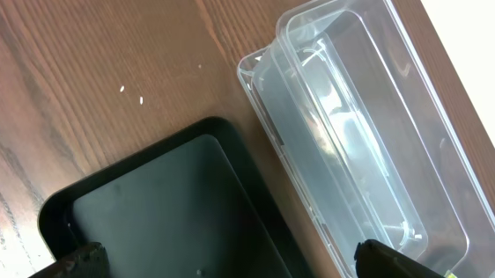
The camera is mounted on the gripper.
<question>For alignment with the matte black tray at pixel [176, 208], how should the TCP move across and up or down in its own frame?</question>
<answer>left 54 mm; down 105 mm</answer>
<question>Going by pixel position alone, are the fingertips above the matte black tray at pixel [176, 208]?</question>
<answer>no</answer>
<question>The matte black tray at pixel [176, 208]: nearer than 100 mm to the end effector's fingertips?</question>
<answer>no</answer>
